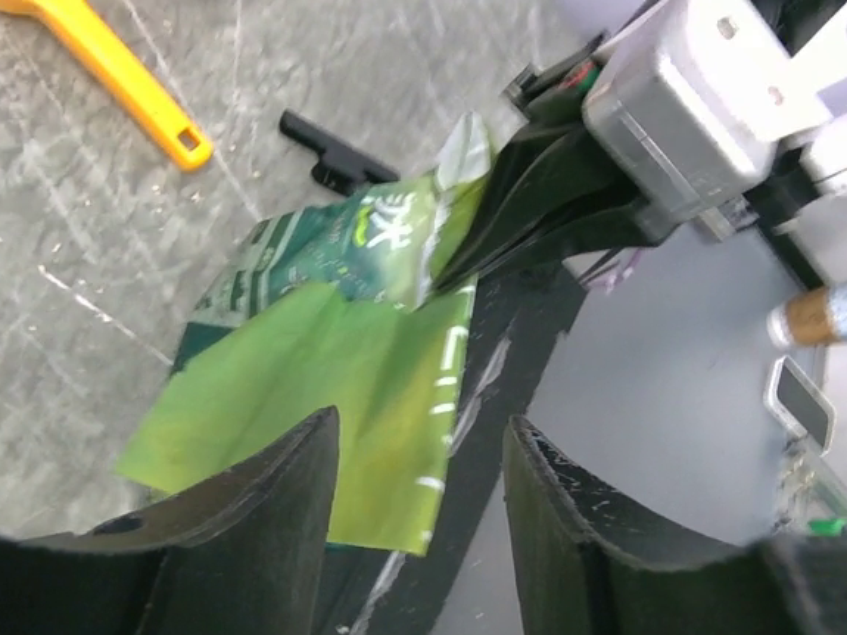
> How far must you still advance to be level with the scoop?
26.9 centimetres
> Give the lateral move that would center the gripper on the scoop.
20.9 centimetres left
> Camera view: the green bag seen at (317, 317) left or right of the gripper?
left
